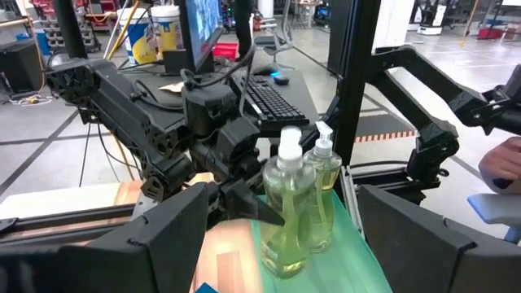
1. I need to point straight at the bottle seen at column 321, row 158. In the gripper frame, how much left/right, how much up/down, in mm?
Right: 77 mm / down: 95 mm.
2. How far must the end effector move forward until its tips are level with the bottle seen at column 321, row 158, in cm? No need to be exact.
28 cm.
